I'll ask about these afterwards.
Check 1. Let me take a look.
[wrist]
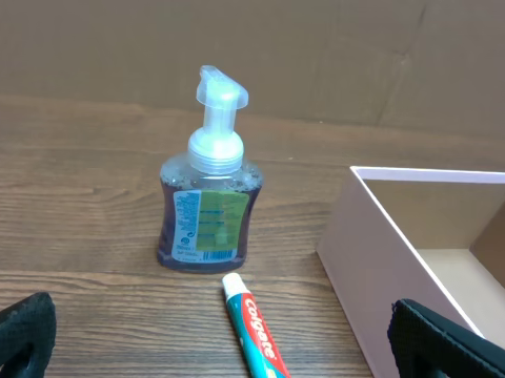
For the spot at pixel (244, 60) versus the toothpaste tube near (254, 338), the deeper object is the spot at pixel (244, 60).
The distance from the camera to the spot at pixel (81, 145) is 45 cm.
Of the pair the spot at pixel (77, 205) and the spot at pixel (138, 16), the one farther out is the spot at pixel (138, 16).
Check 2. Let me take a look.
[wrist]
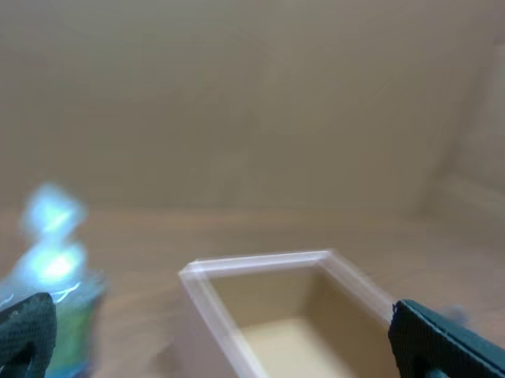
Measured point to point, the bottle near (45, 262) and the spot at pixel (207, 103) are 44 cm apart.
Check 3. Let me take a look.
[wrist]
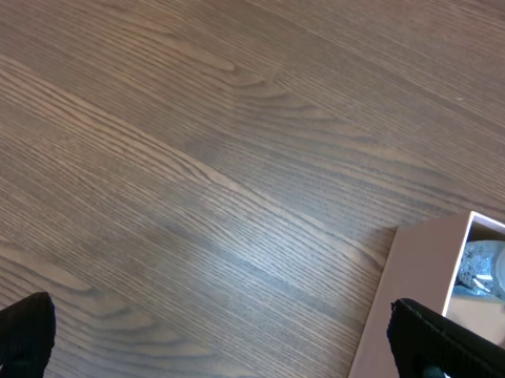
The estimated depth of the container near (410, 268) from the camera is 32 cm.
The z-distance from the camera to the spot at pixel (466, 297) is 37 cm.
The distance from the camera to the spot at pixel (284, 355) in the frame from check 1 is 26 cm.
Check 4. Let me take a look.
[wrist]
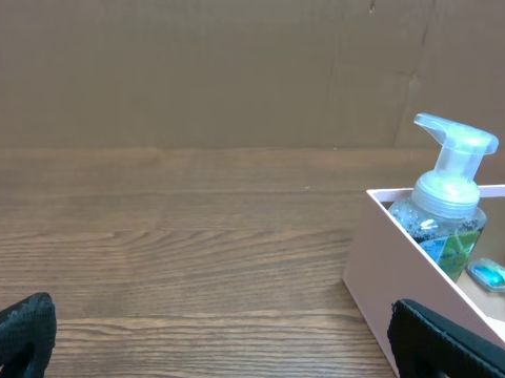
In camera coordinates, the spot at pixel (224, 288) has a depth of 33 cm.
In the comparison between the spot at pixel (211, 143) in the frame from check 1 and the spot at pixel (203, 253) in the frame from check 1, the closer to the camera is the spot at pixel (211, 143) in the frame from check 1.
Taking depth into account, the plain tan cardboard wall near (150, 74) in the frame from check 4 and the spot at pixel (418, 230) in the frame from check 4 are 45 cm apart.
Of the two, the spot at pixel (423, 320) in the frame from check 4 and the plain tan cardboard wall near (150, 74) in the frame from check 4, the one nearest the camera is the spot at pixel (423, 320) in the frame from check 4.
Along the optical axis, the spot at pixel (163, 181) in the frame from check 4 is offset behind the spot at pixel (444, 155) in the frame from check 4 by 24 cm.
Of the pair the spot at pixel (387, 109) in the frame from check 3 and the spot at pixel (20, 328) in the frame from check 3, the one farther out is the spot at pixel (387, 109) in the frame from check 3.
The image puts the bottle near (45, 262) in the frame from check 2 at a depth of 23 cm.
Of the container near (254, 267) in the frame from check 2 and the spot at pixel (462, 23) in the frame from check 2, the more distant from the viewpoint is the spot at pixel (462, 23) in the frame from check 2.
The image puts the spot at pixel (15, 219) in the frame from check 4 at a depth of 39 cm.
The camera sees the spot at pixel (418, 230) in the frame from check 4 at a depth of 26 cm.
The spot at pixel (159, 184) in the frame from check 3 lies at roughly 35 cm from the camera.
